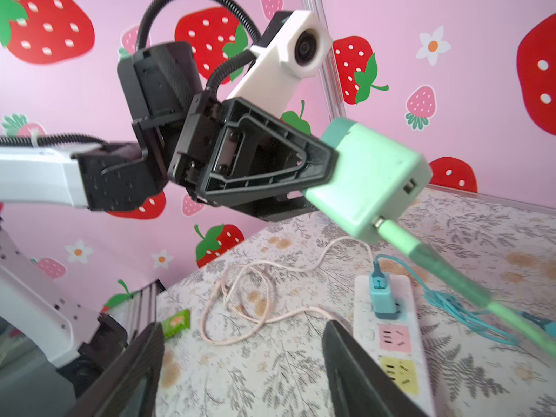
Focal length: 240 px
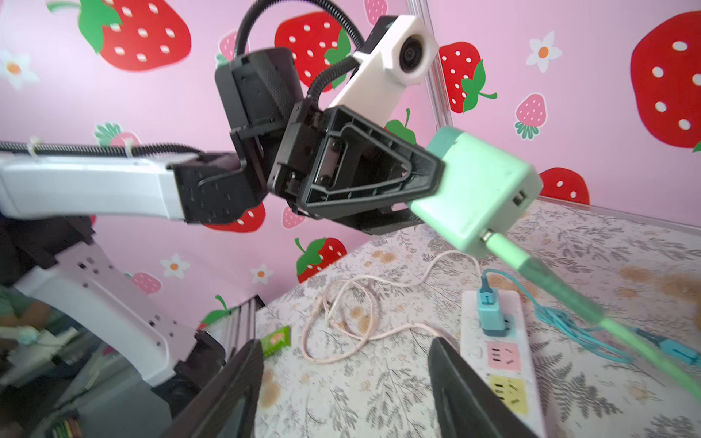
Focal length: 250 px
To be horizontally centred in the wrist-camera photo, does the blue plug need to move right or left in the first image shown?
Left.
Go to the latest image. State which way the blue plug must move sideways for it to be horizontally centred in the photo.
Left.
